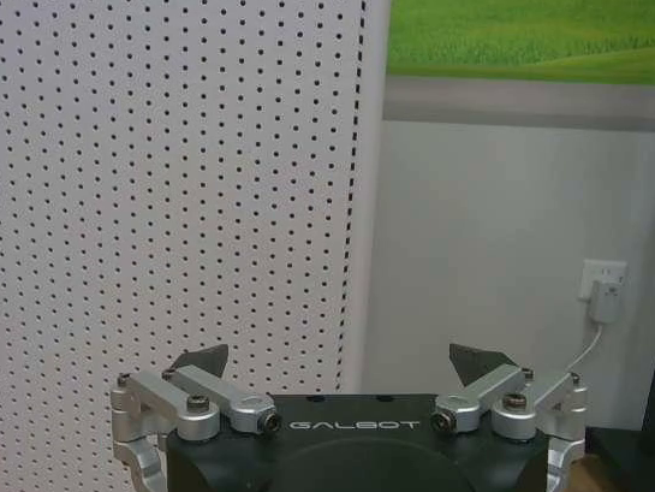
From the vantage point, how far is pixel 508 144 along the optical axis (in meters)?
0.95

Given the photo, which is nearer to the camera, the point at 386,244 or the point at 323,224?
the point at 323,224

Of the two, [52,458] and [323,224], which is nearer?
[323,224]

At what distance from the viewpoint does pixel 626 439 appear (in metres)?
0.97

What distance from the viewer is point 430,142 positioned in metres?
0.96

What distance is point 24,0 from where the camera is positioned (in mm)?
425

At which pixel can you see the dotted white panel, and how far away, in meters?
(147, 166), 0.455 meters

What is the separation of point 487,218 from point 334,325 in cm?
60.5

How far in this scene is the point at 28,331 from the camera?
500mm

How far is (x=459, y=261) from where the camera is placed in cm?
100.6

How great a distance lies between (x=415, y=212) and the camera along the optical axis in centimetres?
99.0

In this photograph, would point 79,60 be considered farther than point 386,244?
No

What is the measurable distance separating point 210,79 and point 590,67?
31.49 inches

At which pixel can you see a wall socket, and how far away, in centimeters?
(602, 274), 98.5 centimeters

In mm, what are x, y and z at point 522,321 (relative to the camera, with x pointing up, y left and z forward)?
(-162, -416, 1024)

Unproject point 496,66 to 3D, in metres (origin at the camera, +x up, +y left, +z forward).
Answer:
(0.348, -0.328, 0.923)

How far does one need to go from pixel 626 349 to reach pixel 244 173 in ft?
3.15

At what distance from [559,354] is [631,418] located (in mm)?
221

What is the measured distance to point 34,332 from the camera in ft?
1.64
